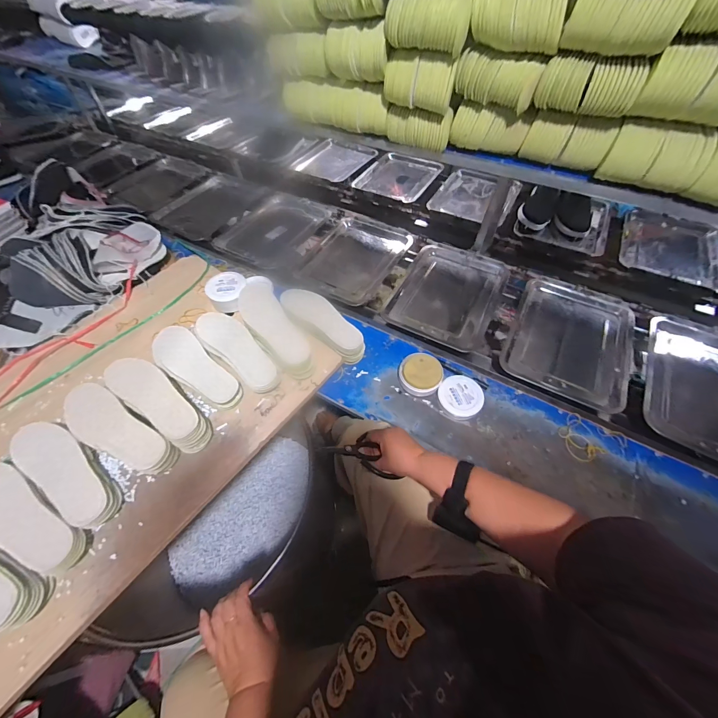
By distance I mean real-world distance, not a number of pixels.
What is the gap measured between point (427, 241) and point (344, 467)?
73.4 centimetres

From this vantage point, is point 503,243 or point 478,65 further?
point 503,243

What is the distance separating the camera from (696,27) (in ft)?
1.30

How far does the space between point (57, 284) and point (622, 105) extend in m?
1.19

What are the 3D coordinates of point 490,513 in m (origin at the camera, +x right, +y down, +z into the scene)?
(0.171, 0.201, 0.408)

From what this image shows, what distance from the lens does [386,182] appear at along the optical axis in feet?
4.26

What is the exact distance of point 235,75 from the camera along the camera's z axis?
88.4 centimetres

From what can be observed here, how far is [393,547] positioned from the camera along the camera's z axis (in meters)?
0.56

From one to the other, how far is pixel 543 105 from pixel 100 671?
1533 mm

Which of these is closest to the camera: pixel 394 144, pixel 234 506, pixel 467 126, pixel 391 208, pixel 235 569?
pixel 467 126

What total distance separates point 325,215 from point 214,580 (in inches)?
45.73

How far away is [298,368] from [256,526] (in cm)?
52.9

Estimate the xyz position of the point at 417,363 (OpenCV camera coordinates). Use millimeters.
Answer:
(139, 11, 751)

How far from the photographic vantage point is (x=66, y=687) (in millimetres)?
704

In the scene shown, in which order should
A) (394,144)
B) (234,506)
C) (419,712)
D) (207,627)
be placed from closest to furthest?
(419,712)
(207,627)
(394,144)
(234,506)

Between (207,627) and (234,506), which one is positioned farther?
(234,506)

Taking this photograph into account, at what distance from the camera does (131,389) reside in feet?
2.05

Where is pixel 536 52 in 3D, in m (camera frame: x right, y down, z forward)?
(0.272, -0.469, 0.481)

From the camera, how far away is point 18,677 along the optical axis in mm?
459

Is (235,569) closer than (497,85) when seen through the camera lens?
No

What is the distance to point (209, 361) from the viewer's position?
69.1 centimetres

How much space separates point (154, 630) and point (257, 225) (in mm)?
1085

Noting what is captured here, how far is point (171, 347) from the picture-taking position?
2.373 ft
